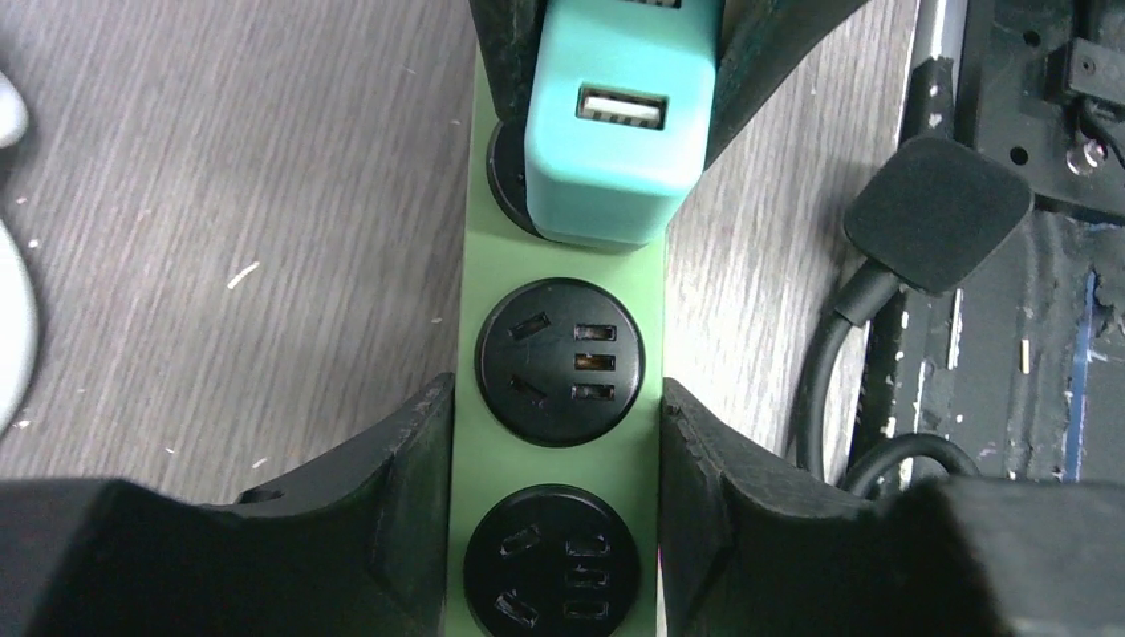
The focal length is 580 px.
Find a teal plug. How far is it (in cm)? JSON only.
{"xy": [622, 89], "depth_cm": 8.0}
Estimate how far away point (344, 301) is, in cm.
15.2
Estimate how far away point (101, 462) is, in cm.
13.9
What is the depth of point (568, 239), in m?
0.117
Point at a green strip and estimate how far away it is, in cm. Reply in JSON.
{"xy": [502, 463], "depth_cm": 12.3}
